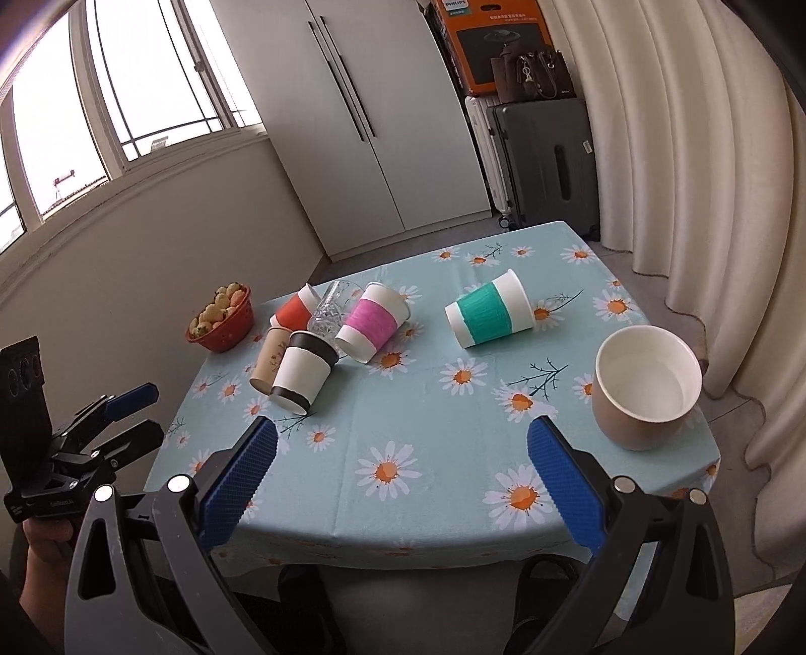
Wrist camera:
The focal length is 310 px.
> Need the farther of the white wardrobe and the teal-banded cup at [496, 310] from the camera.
The white wardrobe, by depth.
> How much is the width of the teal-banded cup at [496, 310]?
My estimate is 0.059m.
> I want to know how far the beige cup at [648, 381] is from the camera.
0.214m from the camera.
